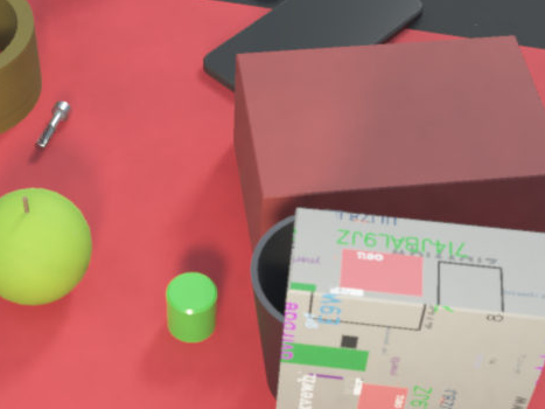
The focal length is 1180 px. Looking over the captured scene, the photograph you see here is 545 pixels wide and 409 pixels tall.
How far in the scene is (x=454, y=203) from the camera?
1.963 feet

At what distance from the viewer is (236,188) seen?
0.67 m

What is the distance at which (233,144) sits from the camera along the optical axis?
689mm

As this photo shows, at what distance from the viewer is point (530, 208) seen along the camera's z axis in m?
0.61

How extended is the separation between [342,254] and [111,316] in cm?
22.2

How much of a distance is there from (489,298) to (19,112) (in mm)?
368

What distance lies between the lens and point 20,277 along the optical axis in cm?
57.3

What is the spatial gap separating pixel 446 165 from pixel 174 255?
6.01 inches

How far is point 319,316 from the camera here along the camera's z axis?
16.36 inches

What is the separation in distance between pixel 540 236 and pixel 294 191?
6.81 inches

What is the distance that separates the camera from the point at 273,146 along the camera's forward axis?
0.60 meters

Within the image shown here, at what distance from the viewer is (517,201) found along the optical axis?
1.982 ft

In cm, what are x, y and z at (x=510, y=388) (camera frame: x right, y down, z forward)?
(8.7, 6.7, 43.8)

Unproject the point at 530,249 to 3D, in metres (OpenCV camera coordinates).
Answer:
(0.091, 0.016, 0.423)
